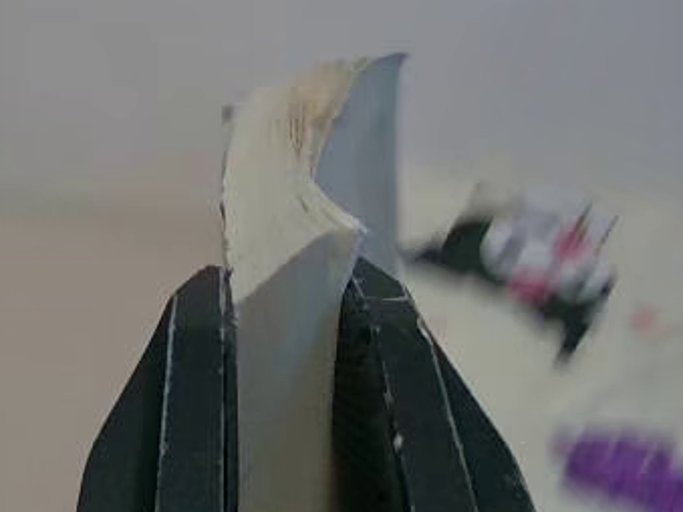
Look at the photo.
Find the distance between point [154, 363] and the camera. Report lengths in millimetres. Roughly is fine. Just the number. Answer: 79
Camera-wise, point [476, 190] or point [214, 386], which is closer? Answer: point [214, 386]
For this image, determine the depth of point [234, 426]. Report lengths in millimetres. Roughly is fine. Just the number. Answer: 74
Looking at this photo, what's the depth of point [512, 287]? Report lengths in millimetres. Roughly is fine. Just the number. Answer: 768
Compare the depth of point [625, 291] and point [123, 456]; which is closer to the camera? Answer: point [123, 456]
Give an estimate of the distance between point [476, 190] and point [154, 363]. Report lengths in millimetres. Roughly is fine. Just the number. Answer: 842
